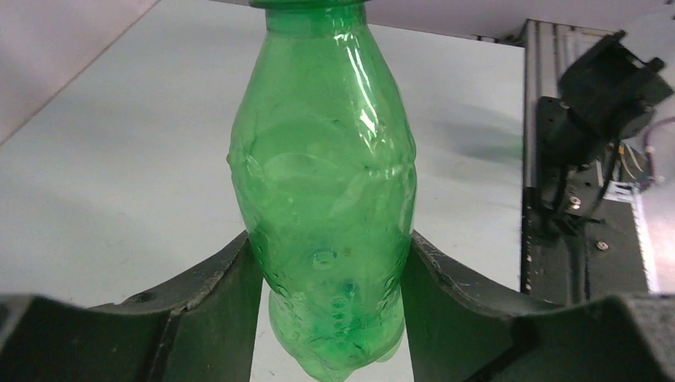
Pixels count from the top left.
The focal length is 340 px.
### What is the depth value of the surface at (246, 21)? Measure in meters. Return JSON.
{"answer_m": 0.646}

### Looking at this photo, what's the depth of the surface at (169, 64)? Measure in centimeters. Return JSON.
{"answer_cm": 58.1}

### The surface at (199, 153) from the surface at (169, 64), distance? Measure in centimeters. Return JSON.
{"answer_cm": 22.4}

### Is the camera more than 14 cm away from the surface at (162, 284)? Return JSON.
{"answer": false}

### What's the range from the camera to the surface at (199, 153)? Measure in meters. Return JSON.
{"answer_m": 0.468}

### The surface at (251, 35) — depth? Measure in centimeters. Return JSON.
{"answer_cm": 61.8}

